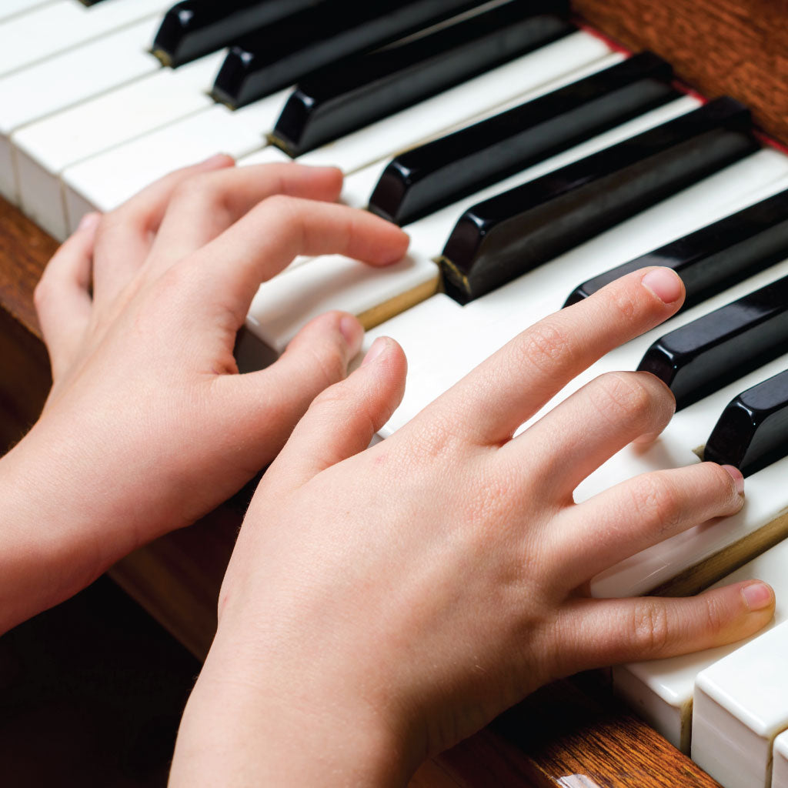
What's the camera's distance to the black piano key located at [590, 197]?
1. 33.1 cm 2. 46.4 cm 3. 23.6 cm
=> 2. 46.4 cm
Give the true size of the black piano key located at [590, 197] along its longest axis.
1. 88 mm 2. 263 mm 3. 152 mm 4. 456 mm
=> 1. 88 mm
